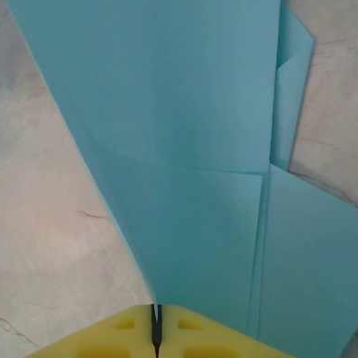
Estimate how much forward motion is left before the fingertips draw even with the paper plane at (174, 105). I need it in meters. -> About 0.04 m
